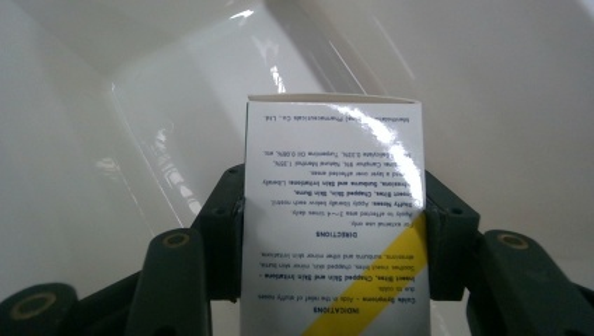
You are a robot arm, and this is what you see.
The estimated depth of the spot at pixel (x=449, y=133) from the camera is 0.181 metres.
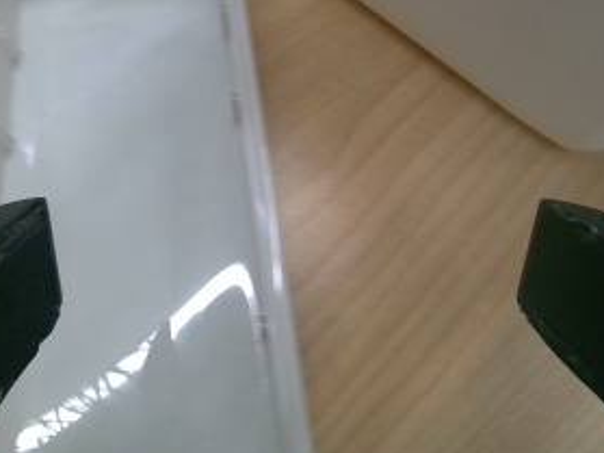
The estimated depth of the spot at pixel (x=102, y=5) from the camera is 0.178 metres.
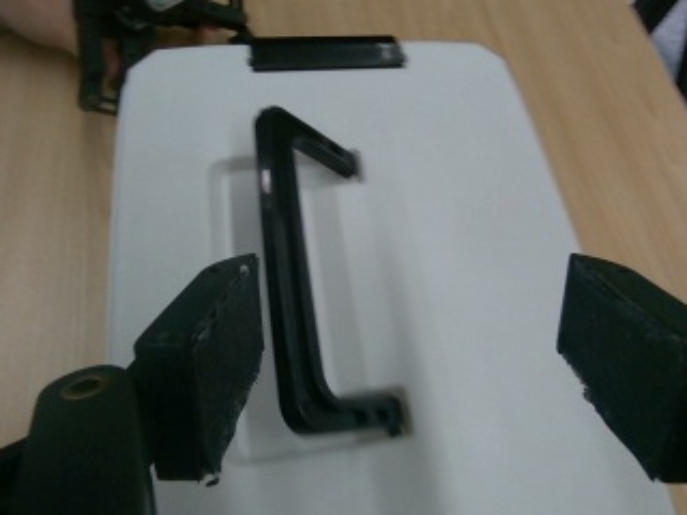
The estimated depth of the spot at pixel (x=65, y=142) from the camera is 0.354 metres.
